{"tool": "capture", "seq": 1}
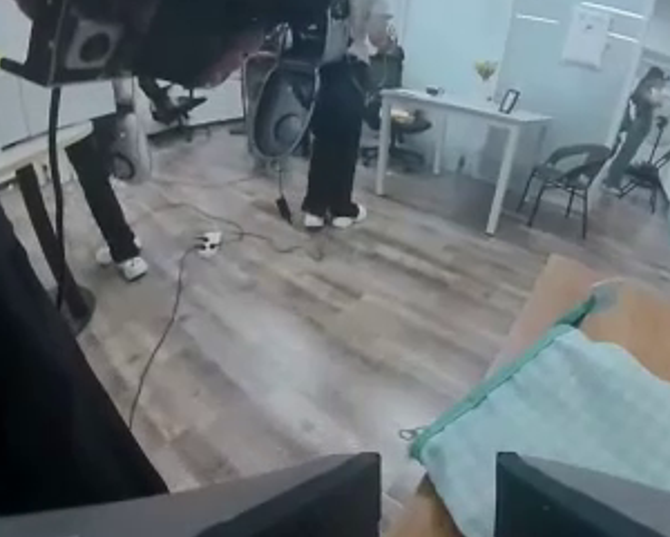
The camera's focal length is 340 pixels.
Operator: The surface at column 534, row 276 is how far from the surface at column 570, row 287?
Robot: 156.2 centimeters.
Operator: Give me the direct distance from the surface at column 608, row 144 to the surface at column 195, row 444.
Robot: 317.8 centimeters.
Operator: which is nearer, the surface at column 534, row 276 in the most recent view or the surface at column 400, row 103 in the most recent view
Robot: The surface at column 534, row 276 in the most recent view.
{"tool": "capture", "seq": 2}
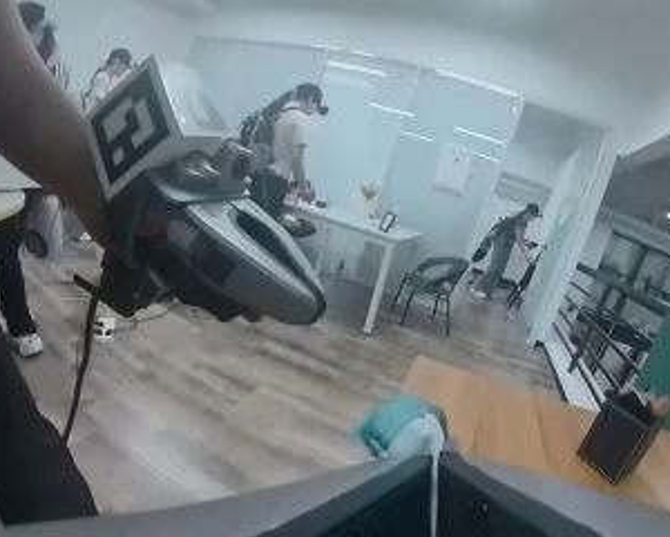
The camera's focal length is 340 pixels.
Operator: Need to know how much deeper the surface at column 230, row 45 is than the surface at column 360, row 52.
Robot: 55.6 centimeters.
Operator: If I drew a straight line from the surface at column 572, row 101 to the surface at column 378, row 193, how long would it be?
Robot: 207.9 centimeters.
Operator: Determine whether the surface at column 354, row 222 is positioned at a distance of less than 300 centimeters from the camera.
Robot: Yes.
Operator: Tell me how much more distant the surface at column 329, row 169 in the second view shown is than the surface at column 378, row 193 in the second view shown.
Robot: 82.1 centimeters.
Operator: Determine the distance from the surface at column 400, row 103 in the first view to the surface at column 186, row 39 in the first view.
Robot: 219.0 centimeters.
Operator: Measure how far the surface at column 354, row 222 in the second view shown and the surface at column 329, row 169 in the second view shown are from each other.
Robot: 139.2 centimeters.
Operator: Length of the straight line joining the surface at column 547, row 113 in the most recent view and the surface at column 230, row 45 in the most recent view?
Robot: 369.3 centimeters.
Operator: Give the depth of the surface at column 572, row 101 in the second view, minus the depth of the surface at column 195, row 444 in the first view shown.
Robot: 154.3 centimeters.
